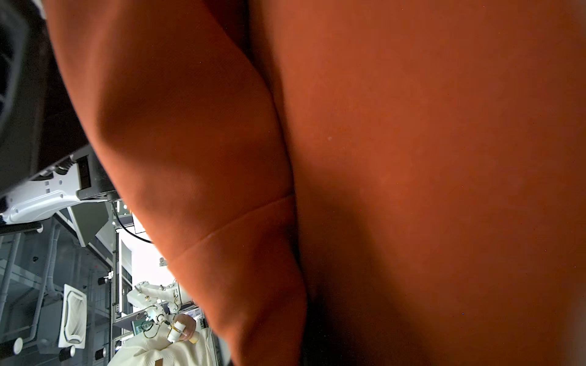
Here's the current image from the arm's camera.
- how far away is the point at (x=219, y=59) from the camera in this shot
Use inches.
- 2.4 inches, roughly.
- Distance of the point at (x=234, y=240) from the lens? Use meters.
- The camera is 0.069 meters from the point at (x=234, y=240).
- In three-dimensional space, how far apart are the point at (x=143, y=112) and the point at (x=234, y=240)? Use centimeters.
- It's about 4.5 centimeters.
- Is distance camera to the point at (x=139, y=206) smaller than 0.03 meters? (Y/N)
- N
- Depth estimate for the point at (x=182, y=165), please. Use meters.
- Roughly 0.063 meters from the viewpoint.
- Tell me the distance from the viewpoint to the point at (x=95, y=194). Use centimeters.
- It's about 28.3 centimeters away.
